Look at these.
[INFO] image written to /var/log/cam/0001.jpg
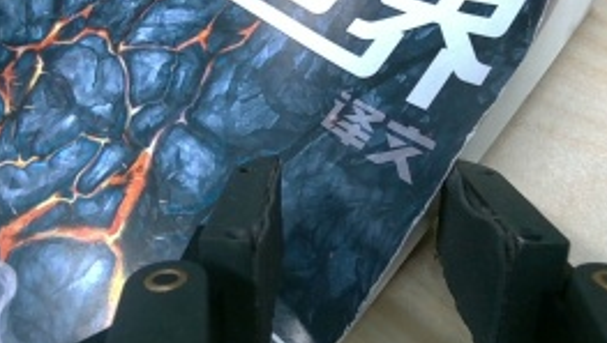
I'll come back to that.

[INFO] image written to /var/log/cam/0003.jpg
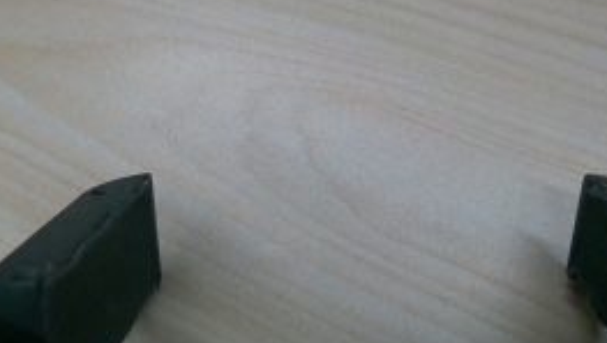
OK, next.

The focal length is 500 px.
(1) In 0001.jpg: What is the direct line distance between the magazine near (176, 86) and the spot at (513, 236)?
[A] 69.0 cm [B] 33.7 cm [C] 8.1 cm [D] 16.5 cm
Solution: C
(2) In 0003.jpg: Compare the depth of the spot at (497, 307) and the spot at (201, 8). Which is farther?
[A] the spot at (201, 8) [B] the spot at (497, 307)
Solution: A
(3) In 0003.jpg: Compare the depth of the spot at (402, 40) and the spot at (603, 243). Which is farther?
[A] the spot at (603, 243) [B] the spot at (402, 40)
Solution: B
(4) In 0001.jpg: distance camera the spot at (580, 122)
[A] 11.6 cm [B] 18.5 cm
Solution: A
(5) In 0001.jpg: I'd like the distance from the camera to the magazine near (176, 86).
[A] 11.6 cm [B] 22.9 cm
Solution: A
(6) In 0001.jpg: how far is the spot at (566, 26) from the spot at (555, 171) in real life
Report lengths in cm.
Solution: 3.3 cm
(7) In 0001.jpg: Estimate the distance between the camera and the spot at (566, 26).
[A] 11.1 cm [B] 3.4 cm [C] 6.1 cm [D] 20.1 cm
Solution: A
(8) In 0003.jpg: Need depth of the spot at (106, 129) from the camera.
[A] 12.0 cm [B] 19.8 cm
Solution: A
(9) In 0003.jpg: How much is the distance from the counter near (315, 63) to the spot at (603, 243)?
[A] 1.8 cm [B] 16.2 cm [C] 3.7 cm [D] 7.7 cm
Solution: D
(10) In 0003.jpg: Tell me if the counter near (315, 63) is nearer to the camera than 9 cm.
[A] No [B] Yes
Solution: A
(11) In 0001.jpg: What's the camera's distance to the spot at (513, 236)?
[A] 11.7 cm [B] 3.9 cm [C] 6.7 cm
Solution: C
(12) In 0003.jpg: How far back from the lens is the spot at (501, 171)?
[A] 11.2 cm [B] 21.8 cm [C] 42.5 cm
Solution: A
